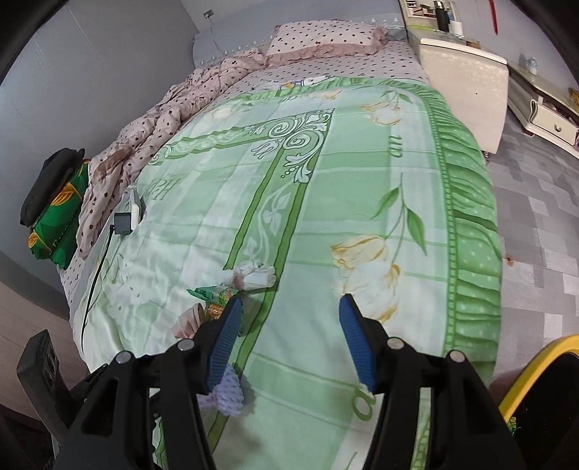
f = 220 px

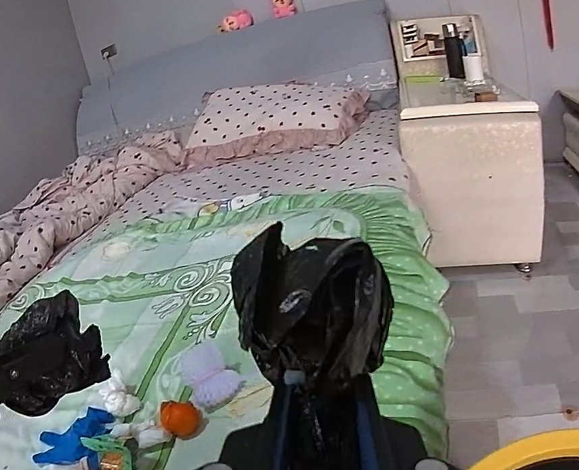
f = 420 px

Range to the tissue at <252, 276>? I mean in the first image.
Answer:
284 mm
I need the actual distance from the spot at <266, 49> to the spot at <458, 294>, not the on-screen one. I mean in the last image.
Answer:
1564 mm
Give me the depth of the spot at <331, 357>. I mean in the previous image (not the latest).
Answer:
205 mm
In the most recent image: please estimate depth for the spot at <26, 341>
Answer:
186 mm
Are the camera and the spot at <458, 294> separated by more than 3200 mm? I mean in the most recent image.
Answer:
no
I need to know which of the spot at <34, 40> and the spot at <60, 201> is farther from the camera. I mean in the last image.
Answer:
the spot at <34, 40>
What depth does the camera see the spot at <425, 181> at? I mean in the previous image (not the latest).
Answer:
264 mm
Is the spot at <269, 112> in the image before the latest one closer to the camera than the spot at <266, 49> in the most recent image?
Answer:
yes
